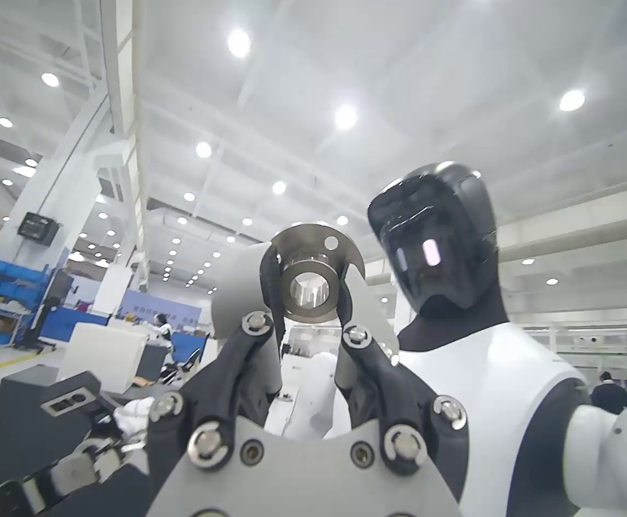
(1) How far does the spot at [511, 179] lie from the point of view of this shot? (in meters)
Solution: ~4.87 m
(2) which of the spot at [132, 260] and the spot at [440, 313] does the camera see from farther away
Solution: The spot at [132, 260]
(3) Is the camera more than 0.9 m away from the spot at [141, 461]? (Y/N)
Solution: N
